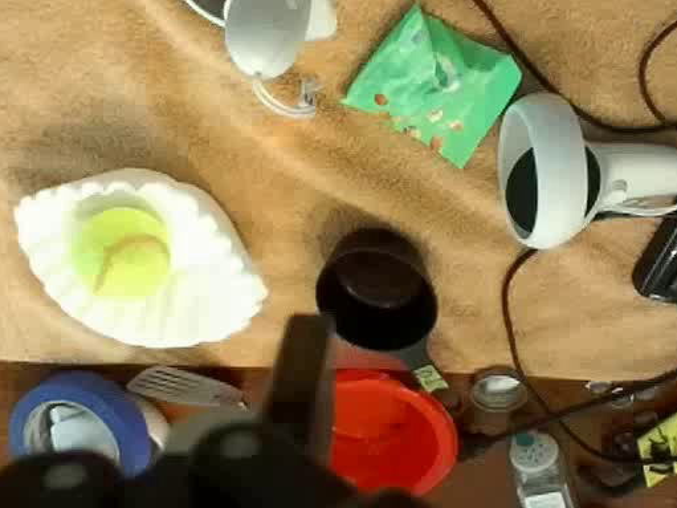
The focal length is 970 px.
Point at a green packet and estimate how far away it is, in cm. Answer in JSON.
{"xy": [437, 81], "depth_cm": 58.0}
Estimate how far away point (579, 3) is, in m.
0.578
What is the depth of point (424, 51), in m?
0.570
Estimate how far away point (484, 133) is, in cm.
60.7
